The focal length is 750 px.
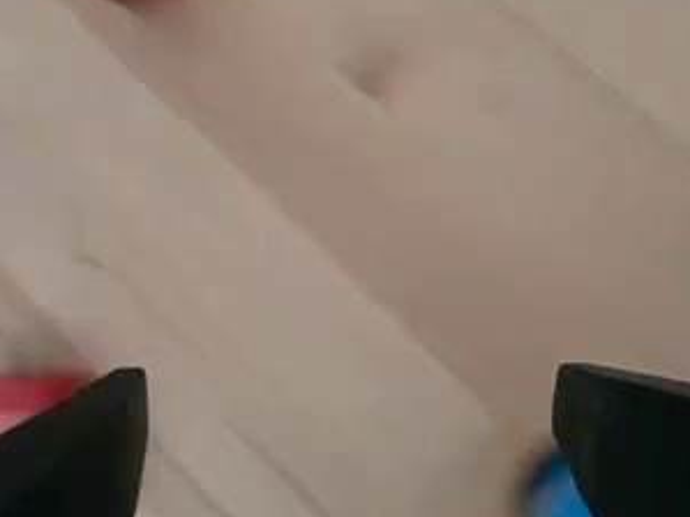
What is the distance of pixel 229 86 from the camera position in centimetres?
25.7

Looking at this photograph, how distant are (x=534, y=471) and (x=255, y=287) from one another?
10.8cm

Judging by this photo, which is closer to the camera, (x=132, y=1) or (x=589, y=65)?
(x=589, y=65)

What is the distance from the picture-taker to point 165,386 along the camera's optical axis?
26.9 centimetres

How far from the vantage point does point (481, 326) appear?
237 millimetres

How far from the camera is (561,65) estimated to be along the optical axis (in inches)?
8.98

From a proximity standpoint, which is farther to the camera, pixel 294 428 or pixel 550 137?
pixel 294 428

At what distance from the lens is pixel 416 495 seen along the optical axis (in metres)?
0.245

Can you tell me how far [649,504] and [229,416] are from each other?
7.59 inches

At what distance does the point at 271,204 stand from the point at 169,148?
0.142 feet

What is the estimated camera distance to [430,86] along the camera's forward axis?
23.9 centimetres

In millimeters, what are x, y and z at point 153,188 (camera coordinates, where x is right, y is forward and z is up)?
(-69, 266, 25)

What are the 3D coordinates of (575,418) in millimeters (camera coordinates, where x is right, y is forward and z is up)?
(31, 104, -22)

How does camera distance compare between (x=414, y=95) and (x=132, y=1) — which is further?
(x=132, y=1)

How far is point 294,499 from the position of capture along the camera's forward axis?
0.257 meters

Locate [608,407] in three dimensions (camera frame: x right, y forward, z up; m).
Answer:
(0.032, 0.094, -0.018)

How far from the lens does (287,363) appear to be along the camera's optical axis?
255mm

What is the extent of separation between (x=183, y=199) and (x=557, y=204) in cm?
12.5

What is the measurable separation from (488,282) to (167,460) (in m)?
0.132

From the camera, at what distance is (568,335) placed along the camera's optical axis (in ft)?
0.756

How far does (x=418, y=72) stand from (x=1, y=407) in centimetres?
18.3
